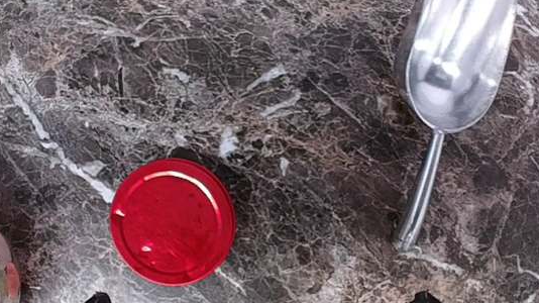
Operator: Give an estimate of the distance between the red lid at 172,211 and the silver metal scoop at 454,45.
(a) 313 mm
(b) 159 mm
Robot: b
Operator: Is the breadth of the red lid smaller than 30 mm?
(a) Yes
(b) No
Robot: b
Operator: what depth is the red lid at
(a) 80 mm
(b) 160 mm
Robot: b
